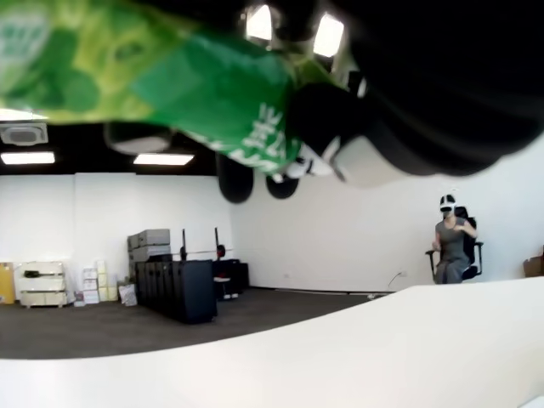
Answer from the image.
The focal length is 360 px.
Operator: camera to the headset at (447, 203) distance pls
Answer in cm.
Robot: 344.1 cm
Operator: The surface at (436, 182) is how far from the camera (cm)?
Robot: 366.8 cm
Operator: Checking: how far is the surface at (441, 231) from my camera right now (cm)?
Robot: 324.8 cm
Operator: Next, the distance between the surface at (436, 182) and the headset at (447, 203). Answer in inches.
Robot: 13.0 in
